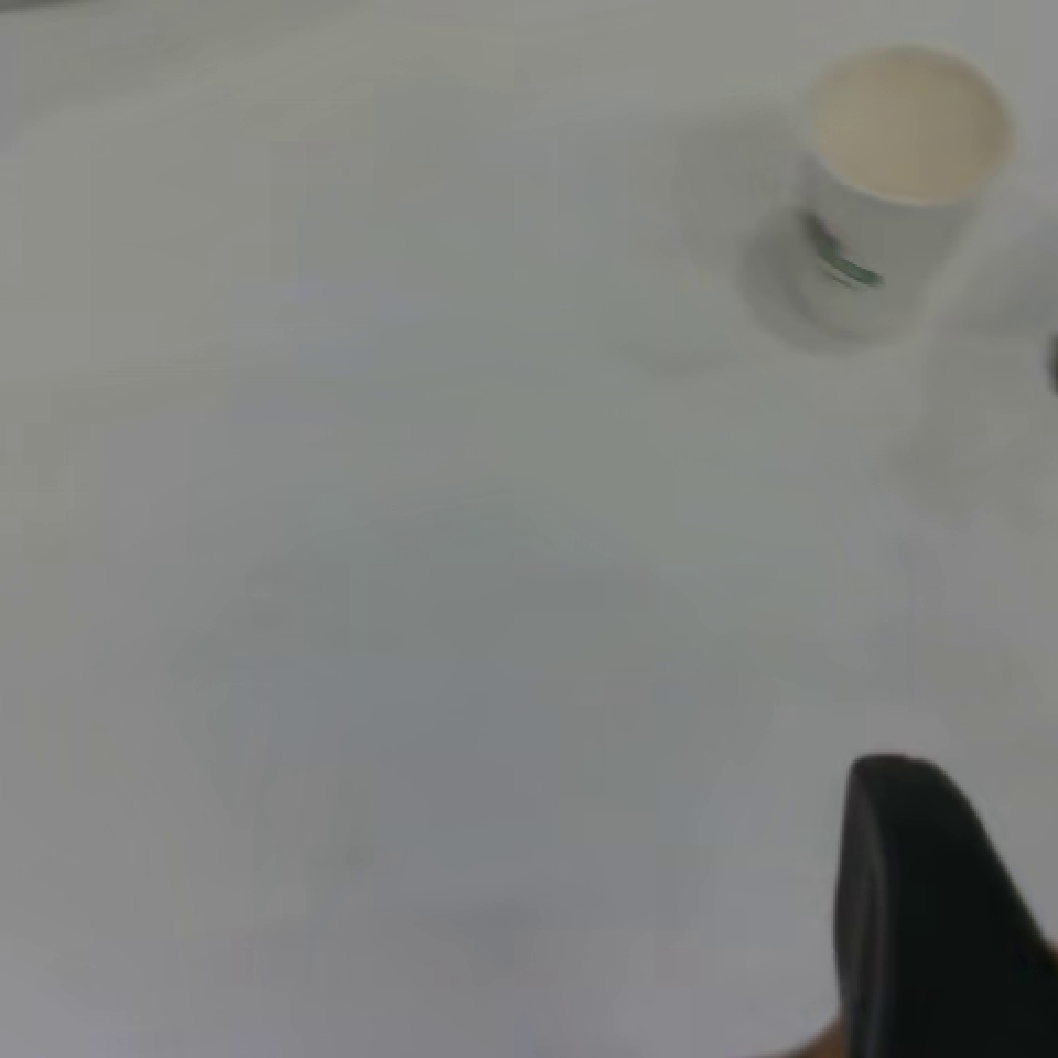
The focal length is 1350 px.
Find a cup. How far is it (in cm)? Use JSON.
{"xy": [907, 122], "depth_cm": 61.0}
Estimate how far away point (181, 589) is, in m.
0.611
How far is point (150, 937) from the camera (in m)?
0.546
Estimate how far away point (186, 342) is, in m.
0.668
